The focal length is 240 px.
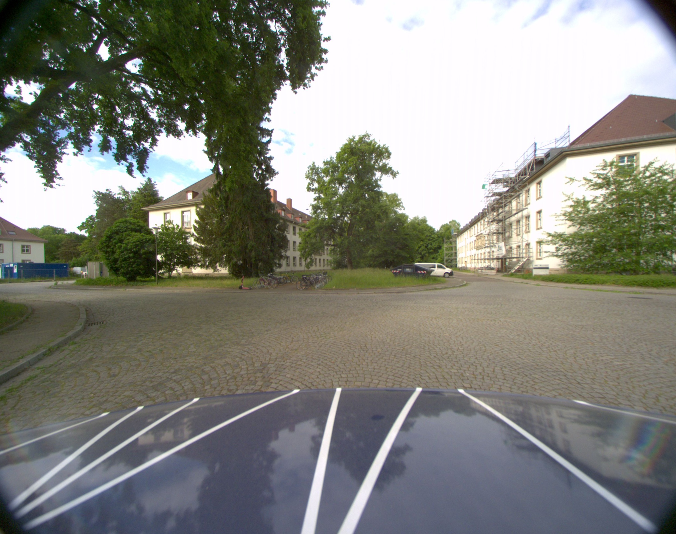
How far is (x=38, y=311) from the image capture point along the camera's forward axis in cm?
1004

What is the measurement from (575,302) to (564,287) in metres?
9.47

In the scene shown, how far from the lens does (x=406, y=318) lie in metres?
7.33

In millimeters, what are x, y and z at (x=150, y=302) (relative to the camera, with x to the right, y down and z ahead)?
(-9931, 1714, 12512)

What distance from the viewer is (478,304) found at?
9266 mm

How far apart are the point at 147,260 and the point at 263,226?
12312 mm

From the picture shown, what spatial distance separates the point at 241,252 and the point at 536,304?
2173 cm

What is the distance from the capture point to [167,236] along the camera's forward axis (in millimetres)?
25340

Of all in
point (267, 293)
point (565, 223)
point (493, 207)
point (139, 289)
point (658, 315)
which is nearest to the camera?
point (658, 315)

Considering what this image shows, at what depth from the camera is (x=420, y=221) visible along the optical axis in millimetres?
61659

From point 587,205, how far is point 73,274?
7728cm

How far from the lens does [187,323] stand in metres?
7.57

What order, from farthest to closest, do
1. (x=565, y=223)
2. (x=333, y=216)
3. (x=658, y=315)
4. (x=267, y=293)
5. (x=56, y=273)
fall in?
(x=56, y=273)
(x=333, y=216)
(x=565, y=223)
(x=267, y=293)
(x=658, y=315)

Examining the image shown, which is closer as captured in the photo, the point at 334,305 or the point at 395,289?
the point at 334,305

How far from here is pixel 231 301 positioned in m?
12.0

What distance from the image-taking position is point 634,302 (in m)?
9.70

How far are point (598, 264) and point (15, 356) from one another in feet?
97.1

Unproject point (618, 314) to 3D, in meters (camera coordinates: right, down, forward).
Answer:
(8.67, 1.40, 7.36)

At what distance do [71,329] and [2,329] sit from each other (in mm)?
1600

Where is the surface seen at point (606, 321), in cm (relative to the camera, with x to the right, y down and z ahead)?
(742, 143, 659)

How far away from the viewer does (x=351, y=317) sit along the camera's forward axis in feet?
25.1

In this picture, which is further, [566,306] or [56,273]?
[56,273]

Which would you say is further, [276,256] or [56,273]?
[56,273]
